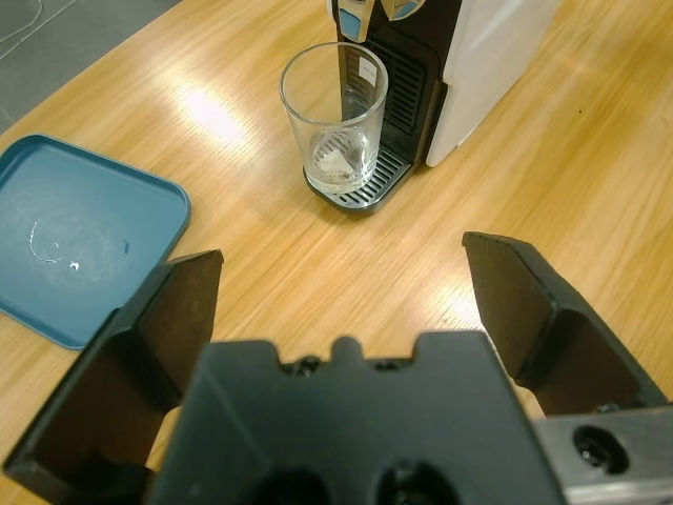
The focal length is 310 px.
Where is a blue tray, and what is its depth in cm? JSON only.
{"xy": [89, 221], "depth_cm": 30.1}
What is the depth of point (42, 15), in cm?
162.2
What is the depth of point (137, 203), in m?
0.305
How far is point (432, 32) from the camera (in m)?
0.178
